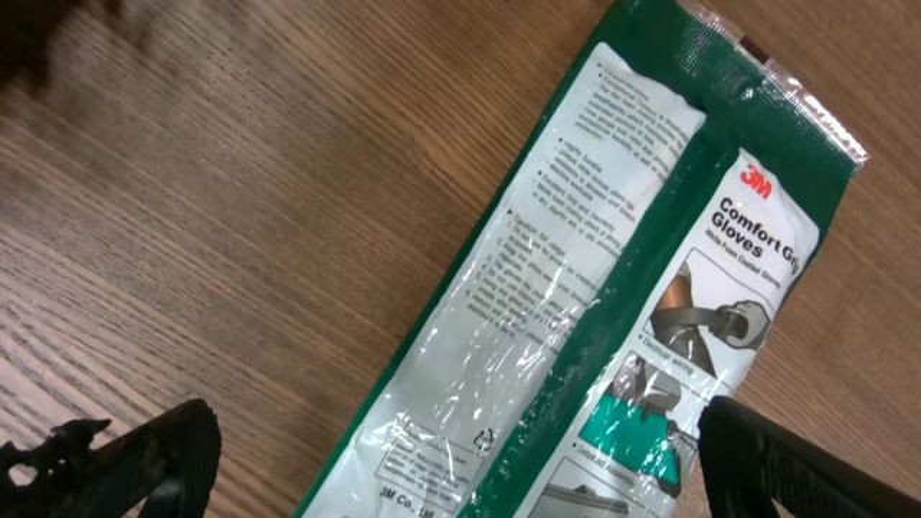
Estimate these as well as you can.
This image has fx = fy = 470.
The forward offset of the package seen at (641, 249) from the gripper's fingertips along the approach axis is 9.2 centimetres.
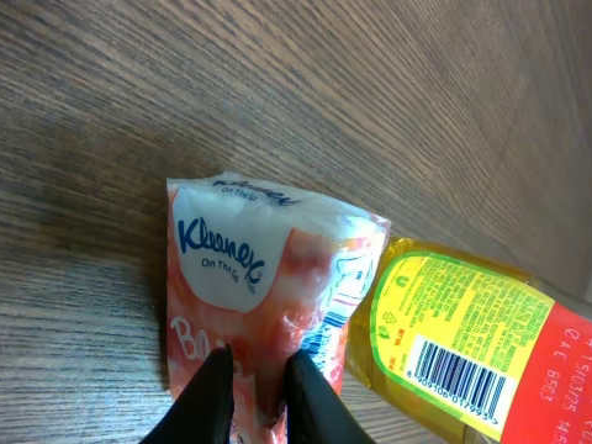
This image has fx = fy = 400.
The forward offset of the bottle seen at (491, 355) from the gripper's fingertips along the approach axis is 2.1 centimetres.
